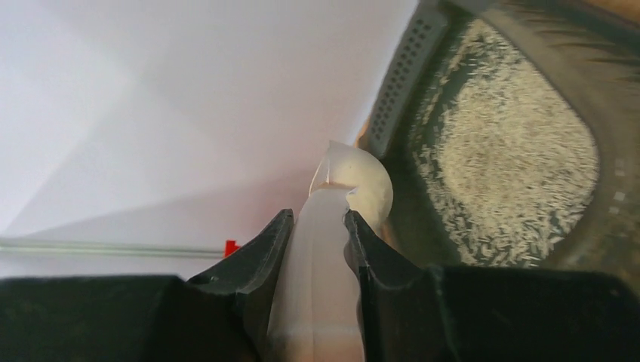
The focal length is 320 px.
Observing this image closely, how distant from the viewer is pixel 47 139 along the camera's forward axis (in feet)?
2.209

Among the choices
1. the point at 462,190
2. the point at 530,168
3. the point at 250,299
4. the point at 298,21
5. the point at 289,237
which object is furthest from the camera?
the point at 298,21

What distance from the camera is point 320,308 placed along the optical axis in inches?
3.62

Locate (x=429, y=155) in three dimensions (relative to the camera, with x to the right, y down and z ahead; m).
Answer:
(0.148, -0.031, 0.423)

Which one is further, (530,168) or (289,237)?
(530,168)

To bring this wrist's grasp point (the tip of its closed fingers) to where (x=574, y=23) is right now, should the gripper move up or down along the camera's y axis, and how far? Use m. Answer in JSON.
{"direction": "up", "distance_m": 0.111}

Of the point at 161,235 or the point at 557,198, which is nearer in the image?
the point at 557,198

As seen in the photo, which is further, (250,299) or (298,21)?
(298,21)

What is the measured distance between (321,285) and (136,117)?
0.666 meters

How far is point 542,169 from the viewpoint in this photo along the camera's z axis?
268 millimetres

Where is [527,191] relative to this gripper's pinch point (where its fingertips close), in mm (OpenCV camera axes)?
(189, -7, 130)

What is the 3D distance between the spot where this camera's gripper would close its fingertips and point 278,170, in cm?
67.1

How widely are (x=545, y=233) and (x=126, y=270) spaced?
1.168 m

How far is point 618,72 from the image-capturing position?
5.91 inches

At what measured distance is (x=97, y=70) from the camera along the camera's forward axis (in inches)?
21.63

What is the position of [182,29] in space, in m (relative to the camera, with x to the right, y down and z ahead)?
(-0.209, -0.233, 0.500)

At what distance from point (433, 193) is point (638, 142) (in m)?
0.289

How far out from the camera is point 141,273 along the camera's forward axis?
1065 millimetres

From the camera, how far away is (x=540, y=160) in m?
0.270

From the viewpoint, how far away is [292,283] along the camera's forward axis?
101mm

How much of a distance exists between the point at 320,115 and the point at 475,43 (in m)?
0.354

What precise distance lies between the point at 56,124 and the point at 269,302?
764mm

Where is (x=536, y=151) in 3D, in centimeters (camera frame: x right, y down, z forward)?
(18.8, -2.4, 27.4)

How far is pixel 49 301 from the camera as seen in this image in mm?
33

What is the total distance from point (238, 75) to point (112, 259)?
85.8 cm

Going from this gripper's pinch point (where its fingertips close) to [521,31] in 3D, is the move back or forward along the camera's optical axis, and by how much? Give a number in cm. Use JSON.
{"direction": "forward", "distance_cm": 4.5}

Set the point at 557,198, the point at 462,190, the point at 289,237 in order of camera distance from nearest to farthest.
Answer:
the point at 289,237 → the point at 557,198 → the point at 462,190
